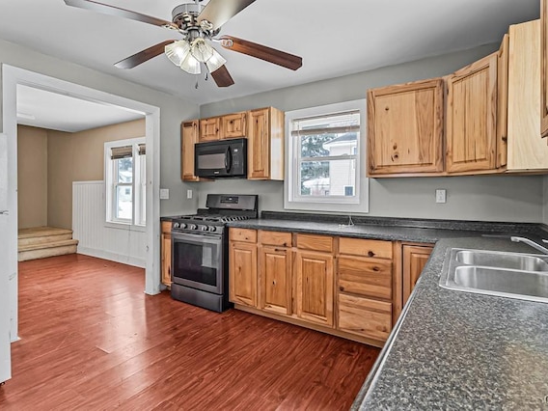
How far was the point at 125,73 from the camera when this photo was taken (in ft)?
10.7

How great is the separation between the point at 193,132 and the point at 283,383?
303cm

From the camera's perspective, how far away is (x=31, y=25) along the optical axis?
7.71 ft

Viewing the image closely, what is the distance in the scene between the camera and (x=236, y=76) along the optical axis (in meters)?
3.31

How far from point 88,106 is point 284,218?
329cm

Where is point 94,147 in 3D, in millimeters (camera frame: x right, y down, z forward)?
(-3361, -1090, 5951)

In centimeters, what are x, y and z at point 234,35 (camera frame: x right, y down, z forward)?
(-30, -132, 248)

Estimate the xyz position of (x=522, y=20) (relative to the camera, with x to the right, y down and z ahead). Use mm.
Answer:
(1697, -1262, 2185)

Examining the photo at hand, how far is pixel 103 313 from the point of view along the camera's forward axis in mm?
3218

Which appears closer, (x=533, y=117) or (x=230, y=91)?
(x=533, y=117)

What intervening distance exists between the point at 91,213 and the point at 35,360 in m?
4.10

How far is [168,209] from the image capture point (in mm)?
4000

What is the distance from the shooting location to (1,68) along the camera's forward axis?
255cm

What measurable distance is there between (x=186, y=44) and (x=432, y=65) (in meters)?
2.10

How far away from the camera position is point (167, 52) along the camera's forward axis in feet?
6.30

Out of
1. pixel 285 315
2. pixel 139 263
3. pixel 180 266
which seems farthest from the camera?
pixel 139 263

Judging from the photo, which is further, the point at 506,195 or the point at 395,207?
the point at 395,207

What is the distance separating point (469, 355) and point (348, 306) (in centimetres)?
203

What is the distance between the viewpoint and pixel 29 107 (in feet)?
15.2

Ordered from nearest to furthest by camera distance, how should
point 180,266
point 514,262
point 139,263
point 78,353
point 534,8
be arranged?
1. point 514,262
2. point 534,8
3. point 78,353
4. point 180,266
5. point 139,263

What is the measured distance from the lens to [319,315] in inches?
108

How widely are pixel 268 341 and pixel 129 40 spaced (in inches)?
107

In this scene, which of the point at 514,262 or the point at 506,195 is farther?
the point at 506,195
